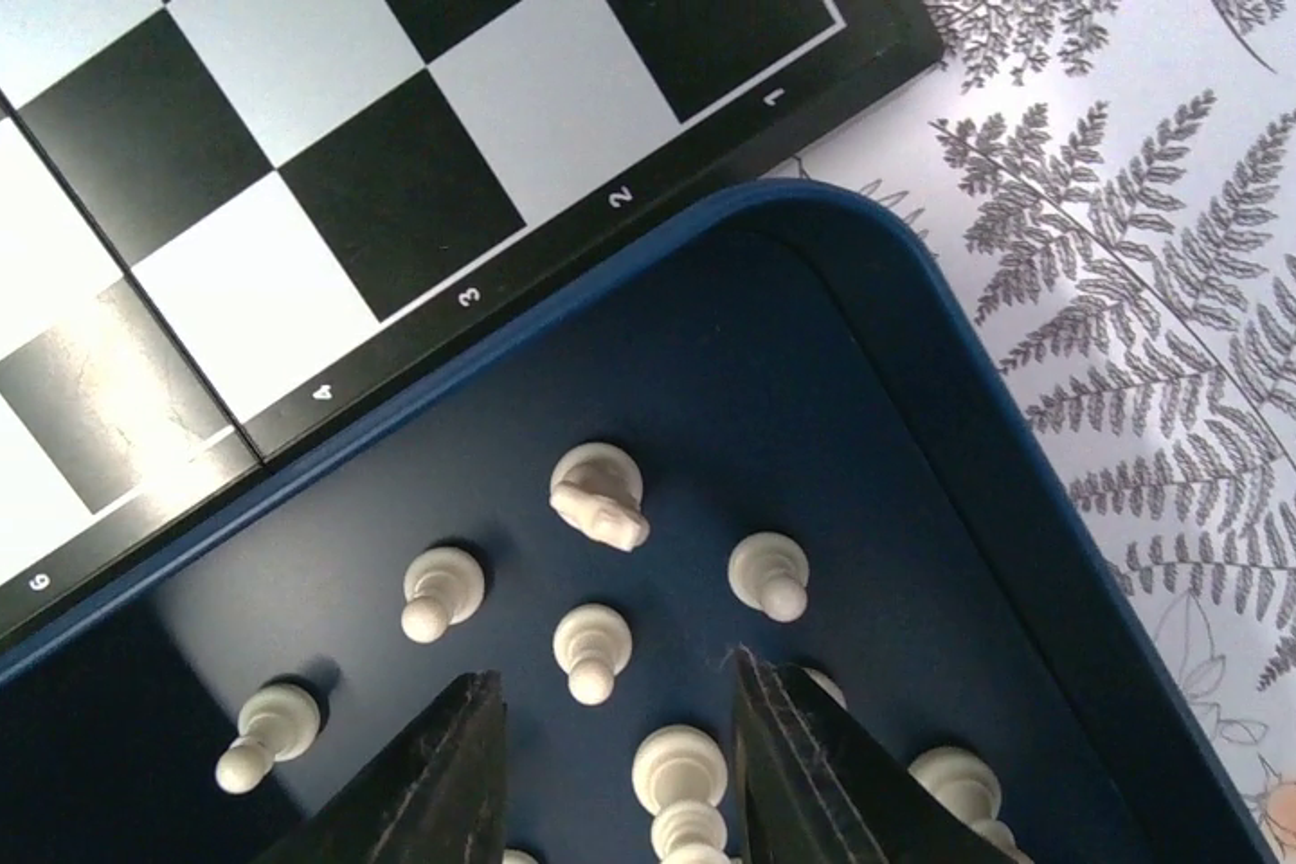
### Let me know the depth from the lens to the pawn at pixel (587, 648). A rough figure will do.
Close to 0.15 m.

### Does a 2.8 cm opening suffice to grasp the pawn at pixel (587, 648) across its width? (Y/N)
Y

